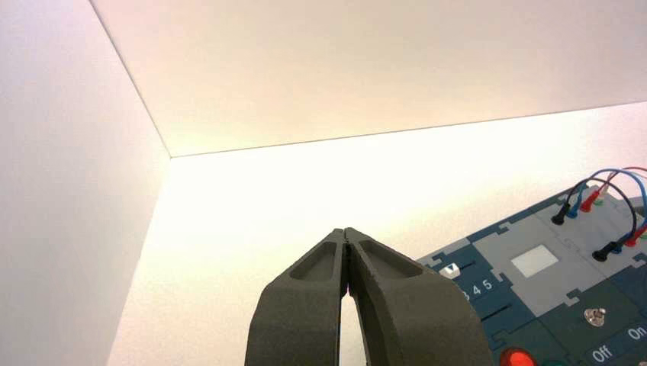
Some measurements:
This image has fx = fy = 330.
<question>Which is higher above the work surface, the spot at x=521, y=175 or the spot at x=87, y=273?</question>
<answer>the spot at x=87, y=273</answer>
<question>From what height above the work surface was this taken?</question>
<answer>44.4 centimeters</answer>
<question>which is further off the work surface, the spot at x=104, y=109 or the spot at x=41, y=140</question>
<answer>the spot at x=41, y=140</answer>
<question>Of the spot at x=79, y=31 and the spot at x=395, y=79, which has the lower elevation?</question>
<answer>the spot at x=395, y=79</answer>
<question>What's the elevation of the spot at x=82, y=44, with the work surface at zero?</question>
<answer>26.8 centimeters</answer>
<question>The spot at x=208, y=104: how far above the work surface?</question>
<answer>11.0 centimeters</answer>
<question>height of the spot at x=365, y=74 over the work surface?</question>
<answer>13.2 centimeters</answer>
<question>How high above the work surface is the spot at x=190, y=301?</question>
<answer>0.0 centimeters</answer>
